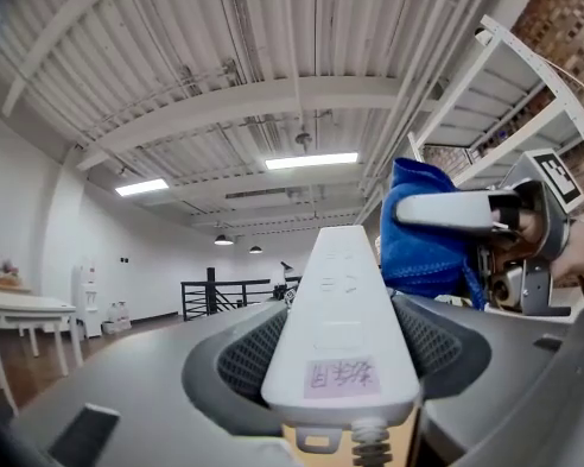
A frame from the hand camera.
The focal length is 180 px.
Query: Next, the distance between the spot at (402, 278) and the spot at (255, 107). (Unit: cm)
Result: Approximately 198.5 cm.
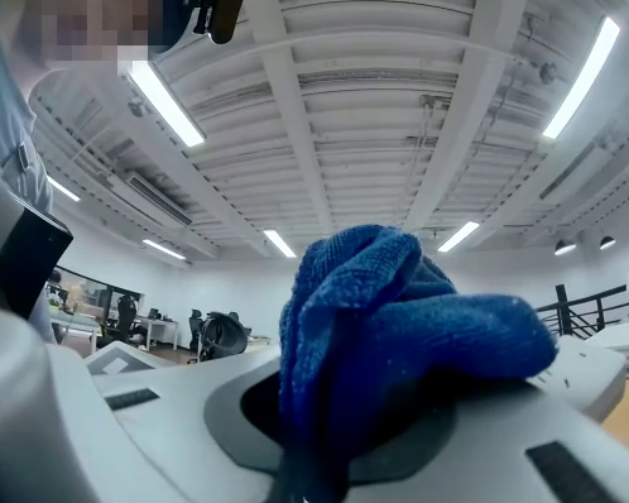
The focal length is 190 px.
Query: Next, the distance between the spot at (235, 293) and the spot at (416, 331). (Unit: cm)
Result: Approximately 459.8 cm.
